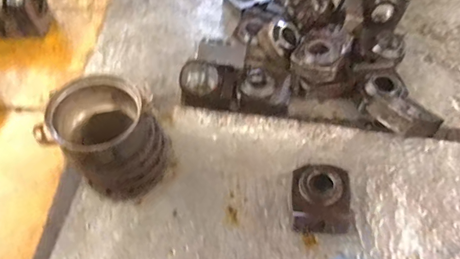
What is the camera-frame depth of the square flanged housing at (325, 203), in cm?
106.4
